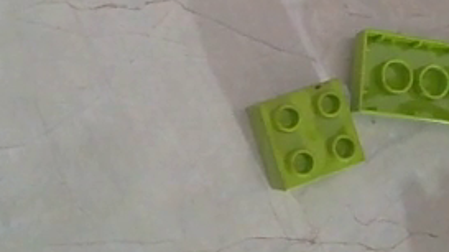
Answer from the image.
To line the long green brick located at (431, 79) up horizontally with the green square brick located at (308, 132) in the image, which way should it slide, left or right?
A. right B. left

B. left

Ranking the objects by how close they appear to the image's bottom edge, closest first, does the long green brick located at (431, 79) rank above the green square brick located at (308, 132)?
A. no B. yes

A. no

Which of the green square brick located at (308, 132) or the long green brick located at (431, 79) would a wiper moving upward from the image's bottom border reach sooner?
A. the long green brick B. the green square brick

B. the green square brick

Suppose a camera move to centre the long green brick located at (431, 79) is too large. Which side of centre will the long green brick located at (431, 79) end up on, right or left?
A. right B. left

B. left

